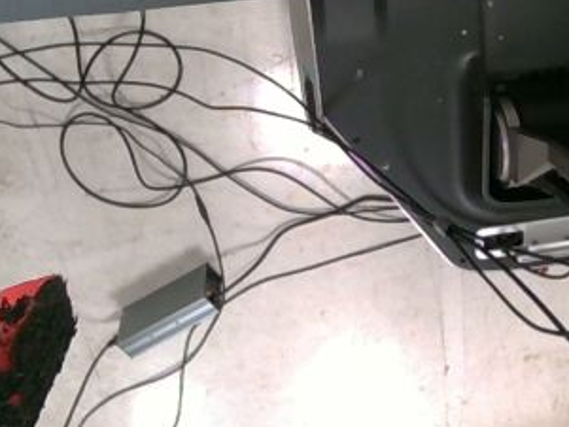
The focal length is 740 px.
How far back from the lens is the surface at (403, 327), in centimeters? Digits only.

155.9

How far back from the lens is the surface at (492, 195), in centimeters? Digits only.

101.9

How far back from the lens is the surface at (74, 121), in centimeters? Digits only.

122.6

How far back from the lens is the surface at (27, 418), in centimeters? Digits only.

9.1

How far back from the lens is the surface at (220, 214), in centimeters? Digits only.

135.4

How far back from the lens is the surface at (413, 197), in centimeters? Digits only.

103.0

